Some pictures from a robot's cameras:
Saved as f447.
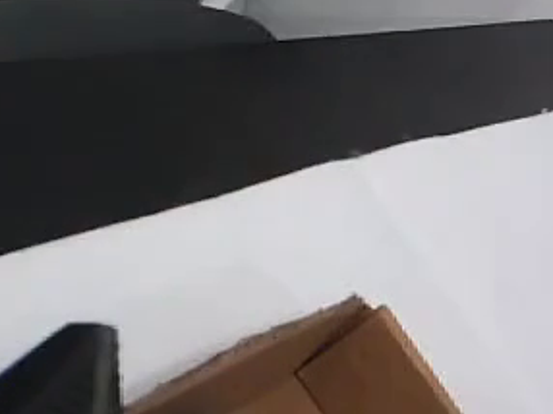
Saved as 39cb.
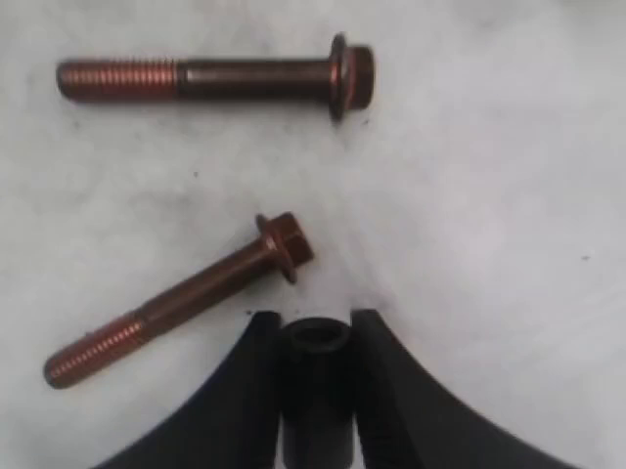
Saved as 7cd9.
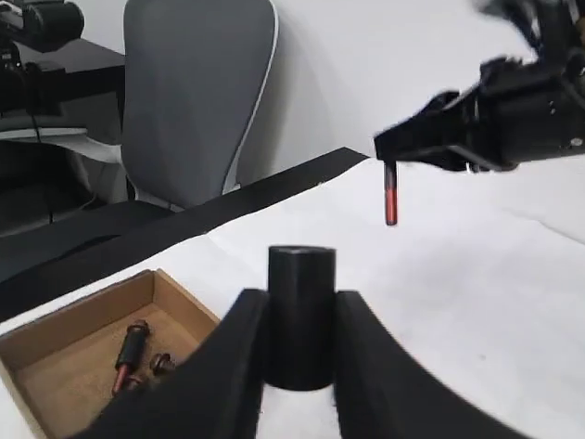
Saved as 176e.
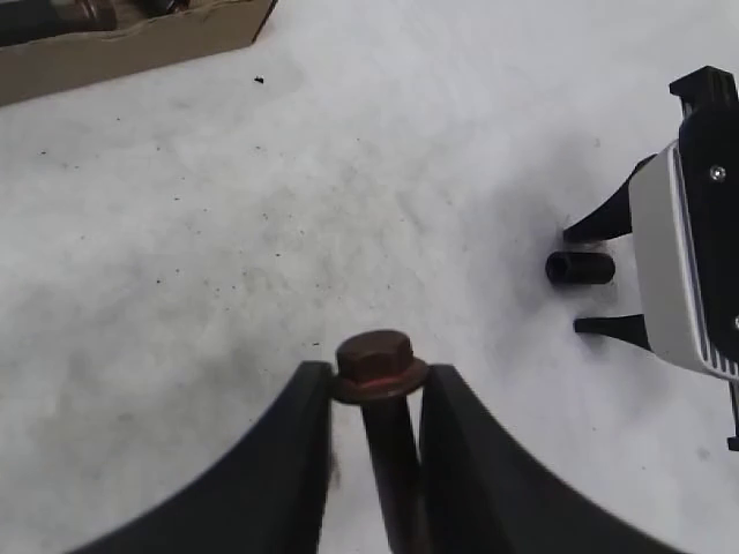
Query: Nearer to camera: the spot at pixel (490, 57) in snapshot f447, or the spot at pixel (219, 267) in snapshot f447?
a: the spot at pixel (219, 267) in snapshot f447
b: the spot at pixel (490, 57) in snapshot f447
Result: a
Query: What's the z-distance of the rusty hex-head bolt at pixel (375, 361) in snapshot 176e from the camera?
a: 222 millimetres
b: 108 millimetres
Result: b
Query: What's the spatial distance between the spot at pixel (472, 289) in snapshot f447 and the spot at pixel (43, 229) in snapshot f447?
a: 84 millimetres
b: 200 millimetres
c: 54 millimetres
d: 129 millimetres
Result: b
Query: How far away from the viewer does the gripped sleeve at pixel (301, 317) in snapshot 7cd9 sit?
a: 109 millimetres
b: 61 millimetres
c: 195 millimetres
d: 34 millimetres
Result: a
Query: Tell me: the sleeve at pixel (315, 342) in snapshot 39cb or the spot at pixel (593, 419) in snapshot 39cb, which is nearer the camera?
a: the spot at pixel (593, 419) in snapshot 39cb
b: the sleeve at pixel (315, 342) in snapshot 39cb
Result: b
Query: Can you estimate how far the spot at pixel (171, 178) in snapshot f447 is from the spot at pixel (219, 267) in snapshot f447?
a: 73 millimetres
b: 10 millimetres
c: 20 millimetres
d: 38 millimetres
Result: d
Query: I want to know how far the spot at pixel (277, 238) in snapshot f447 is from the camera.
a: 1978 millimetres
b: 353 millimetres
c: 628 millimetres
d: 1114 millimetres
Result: b
